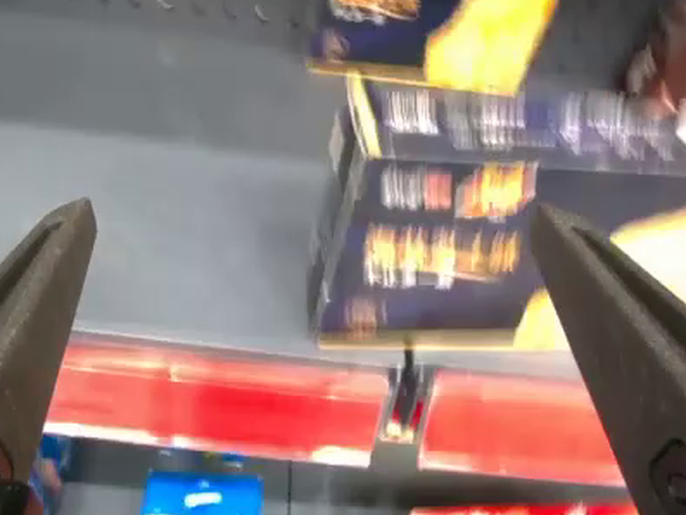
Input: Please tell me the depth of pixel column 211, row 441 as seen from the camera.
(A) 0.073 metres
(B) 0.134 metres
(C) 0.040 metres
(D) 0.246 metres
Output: (D)
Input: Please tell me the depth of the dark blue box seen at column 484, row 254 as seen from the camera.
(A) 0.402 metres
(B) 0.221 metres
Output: (B)
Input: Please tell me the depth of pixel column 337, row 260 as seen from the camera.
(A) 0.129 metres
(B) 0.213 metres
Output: (B)
